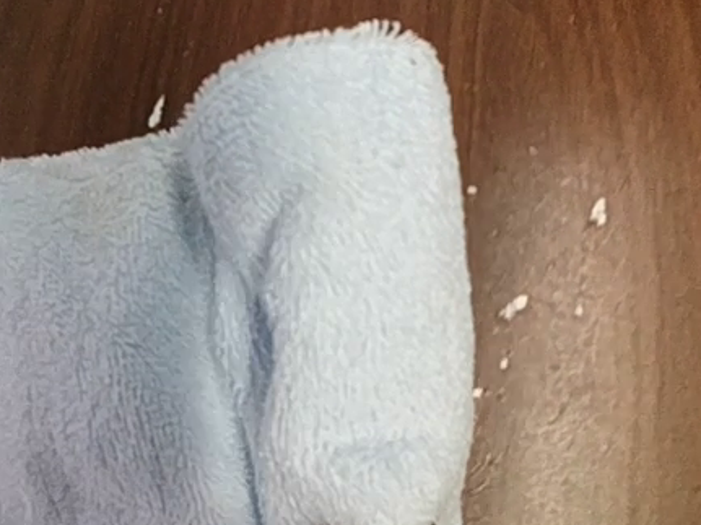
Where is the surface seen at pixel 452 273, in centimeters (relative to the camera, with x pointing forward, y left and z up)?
(9.2, -1.7, -0.2)

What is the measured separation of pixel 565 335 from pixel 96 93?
140 mm

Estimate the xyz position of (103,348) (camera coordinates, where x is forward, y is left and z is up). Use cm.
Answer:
(11.6, 5.7, -1.9)

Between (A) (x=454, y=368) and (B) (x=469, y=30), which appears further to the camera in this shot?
(B) (x=469, y=30)

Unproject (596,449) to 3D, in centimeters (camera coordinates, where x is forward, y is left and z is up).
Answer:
(12.0, -6.0, -4.6)

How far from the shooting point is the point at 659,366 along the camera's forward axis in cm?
12.2

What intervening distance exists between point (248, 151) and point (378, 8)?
69 millimetres

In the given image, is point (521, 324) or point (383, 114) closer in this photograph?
point (383, 114)

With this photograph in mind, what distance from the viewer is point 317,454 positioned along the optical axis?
84 millimetres

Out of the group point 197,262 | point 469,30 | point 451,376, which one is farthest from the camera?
point 469,30

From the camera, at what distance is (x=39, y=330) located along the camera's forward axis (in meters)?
0.12

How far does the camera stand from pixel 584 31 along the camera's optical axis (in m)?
0.13

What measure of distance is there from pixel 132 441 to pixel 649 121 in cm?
15.3

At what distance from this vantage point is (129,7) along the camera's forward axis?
0.14m

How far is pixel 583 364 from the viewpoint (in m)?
0.12

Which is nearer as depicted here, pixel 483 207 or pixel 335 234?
pixel 335 234

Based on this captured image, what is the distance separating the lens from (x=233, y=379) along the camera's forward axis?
0.11 meters

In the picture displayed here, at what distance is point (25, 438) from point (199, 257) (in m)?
0.07

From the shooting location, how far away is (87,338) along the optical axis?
11.7 cm

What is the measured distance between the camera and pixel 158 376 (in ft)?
0.37

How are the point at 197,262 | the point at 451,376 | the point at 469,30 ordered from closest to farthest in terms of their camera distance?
the point at 451,376, the point at 197,262, the point at 469,30

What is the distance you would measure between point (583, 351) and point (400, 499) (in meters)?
0.07

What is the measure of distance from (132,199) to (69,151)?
0.04m
